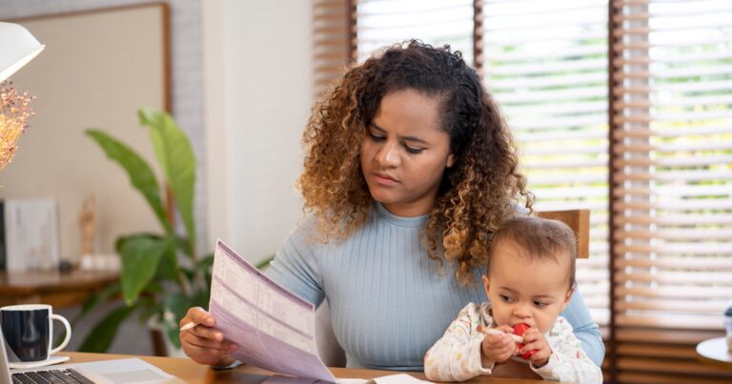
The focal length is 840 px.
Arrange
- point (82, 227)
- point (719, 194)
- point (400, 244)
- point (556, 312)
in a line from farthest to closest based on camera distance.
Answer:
point (82, 227) → point (719, 194) → point (400, 244) → point (556, 312)

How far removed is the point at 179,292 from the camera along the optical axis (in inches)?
137

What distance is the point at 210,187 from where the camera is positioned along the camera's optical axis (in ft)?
12.1

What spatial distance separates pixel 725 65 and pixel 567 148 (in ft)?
2.11

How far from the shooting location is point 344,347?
183cm

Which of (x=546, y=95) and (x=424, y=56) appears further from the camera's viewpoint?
(x=546, y=95)

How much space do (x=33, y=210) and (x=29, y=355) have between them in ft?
7.99

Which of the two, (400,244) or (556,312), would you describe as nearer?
(556,312)

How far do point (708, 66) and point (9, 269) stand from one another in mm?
3085

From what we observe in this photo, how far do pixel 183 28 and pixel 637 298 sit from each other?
7.40 feet

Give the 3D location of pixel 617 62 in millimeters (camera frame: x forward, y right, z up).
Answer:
(3145, 944, 487)

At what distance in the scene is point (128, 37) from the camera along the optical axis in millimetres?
3852

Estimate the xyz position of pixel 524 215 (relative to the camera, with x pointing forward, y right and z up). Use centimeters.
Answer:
(183, 35, -5)

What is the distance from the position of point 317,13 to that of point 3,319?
92.7 inches

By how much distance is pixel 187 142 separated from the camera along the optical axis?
11.1 feet

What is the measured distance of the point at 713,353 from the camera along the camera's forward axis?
2510 millimetres

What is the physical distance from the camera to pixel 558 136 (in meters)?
3.29

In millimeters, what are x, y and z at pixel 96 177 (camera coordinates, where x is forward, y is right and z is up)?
(3906, -1257, 67)

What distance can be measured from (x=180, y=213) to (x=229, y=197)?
0.22 metres

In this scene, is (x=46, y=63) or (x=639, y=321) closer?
(x=639, y=321)

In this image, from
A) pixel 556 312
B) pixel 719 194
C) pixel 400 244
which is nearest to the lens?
pixel 556 312

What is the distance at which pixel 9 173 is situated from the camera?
13.4 ft

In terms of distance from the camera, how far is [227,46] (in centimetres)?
363
